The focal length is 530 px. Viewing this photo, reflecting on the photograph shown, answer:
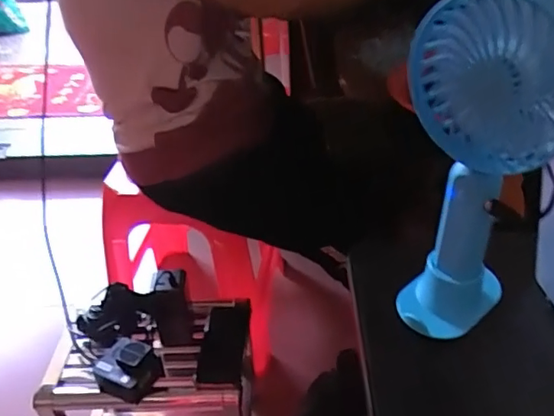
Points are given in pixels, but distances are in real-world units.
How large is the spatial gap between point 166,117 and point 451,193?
1.996 ft

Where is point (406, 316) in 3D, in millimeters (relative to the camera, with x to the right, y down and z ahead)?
(89, 75, 366)

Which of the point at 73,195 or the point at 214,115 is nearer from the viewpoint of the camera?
the point at 214,115

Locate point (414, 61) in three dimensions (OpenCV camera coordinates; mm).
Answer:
(82, -87, 309)

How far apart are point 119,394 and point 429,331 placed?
2.011 feet

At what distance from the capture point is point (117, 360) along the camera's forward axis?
0.815m

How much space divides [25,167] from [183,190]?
1.172 m

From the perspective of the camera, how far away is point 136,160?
90.0 centimetres

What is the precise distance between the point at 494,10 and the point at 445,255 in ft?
0.529

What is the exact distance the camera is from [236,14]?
0.868 metres

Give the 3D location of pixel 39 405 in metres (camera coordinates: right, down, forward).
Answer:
(-0.358, 0.298, 0.838)

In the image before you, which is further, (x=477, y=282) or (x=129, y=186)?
(x=129, y=186)

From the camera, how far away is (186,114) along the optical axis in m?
0.851

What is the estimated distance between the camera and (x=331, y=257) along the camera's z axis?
3.264 feet

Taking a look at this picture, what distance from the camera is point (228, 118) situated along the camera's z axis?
2.861 ft

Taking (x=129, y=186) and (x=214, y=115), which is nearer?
(x=214, y=115)

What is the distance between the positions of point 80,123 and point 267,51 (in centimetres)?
87.3

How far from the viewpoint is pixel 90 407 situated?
2.746ft

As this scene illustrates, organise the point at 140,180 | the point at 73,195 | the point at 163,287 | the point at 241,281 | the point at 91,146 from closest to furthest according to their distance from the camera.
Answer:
the point at 163,287 → the point at 140,180 → the point at 241,281 → the point at 73,195 → the point at 91,146

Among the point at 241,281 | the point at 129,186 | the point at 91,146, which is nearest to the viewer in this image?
the point at 129,186

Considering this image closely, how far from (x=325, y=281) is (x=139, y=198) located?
0.723 metres

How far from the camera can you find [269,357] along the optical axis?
126.7 centimetres

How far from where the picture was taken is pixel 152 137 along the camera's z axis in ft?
2.850
